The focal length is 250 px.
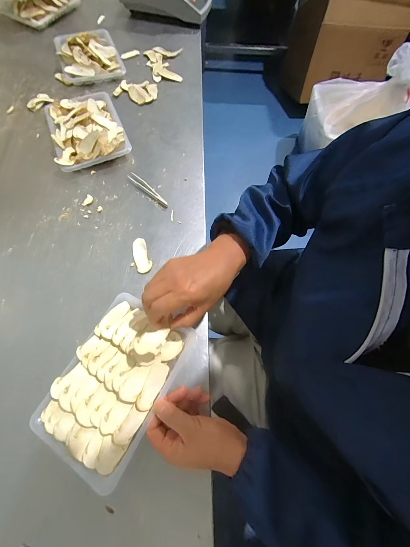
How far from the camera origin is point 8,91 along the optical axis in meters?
0.573

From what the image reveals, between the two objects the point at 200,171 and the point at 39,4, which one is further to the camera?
the point at 39,4

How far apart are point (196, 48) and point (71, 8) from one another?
1.231ft

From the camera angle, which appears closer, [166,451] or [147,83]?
[166,451]

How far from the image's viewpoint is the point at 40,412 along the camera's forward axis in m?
0.333

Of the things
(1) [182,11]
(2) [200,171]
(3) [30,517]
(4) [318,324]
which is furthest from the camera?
(1) [182,11]

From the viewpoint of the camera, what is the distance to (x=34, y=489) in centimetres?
32.0

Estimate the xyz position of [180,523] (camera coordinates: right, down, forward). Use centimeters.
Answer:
(-3.1, 31.1, 31.9)

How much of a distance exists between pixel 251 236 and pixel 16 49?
84.6 cm

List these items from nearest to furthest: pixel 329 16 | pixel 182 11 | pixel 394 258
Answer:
1. pixel 394 258
2. pixel 182 11
3. pixel 329 16

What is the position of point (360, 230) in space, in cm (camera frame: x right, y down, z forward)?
(14.8, -4.1, 23.3)

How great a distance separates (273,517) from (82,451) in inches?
8.84

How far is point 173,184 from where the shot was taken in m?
0.500

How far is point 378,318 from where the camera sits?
0.630 feet

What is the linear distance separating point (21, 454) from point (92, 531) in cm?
13.1

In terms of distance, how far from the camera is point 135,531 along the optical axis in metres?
0.310

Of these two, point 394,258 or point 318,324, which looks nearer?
point 394,258

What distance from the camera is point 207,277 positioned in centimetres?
31.2

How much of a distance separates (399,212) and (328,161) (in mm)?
155

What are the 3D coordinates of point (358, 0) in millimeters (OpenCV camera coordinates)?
(707, -1263, 1089)

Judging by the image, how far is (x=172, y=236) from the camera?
1.515 ft

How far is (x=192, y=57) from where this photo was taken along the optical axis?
66.2 cm

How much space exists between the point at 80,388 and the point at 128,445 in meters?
0.095
